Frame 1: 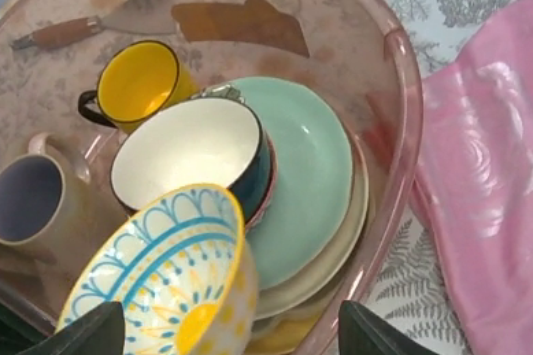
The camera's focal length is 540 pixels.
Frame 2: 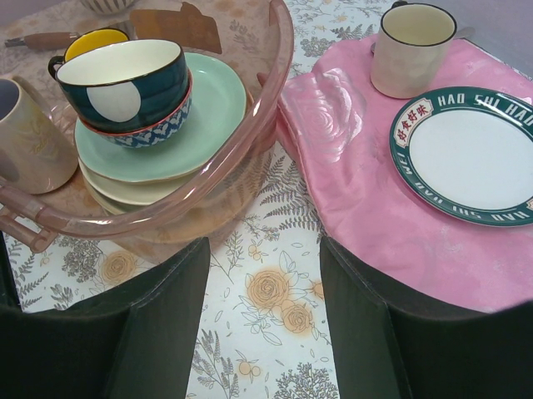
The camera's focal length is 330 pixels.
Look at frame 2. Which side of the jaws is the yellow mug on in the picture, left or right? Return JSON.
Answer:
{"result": "left"}
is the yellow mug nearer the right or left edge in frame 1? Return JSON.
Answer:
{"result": "left"}
